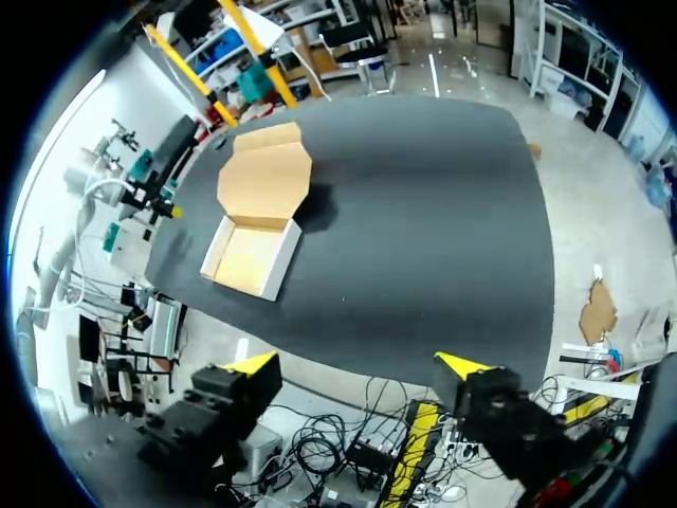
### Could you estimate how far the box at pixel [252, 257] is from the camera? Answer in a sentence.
I'd estimate 0.416 metres.

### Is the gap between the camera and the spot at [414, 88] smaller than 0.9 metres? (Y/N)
N.

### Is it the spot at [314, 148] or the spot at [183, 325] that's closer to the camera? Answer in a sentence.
It's the spot at [314, 148].

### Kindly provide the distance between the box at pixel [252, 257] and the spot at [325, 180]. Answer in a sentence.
They're about 0.219 metres apart.

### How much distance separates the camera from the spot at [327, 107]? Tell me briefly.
0.552 metres from the camera.

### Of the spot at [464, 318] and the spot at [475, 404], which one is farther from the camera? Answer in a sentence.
That's the spot at [464, 318].

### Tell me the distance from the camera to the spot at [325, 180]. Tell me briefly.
Roughly 0.434 metres.

